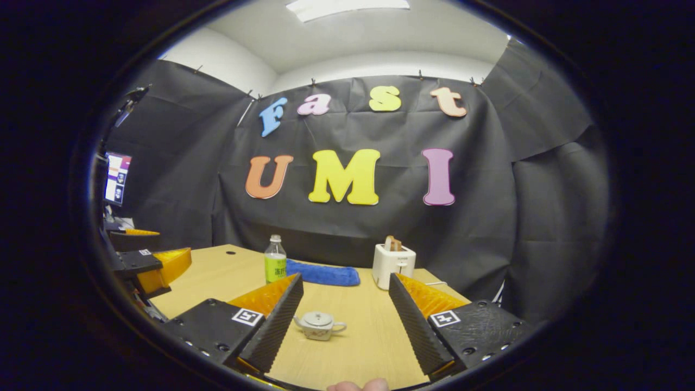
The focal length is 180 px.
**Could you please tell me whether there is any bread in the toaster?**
Yes, bread is sticking out.

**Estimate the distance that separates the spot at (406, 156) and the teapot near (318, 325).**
84.7 cm

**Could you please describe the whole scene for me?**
A fisheye view shows a pale wooden table with a small teapot, a bottle with a green label, a folded blue cloth and a white toaster on it. Black and orange gripper jaws reach in from the lower edge, and another gripper is partly visible at the left. Behind the table, colourful letters spelling "Fast UMI" hang on black fabric.

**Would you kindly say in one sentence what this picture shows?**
It shows a gripper's view of a tabletop with a few household items, in front of a black backdrop decorated with colourful letters.

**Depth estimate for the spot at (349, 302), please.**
43.5 cm

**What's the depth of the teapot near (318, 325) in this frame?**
23.1 cm

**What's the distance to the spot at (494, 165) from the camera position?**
64.6 cm

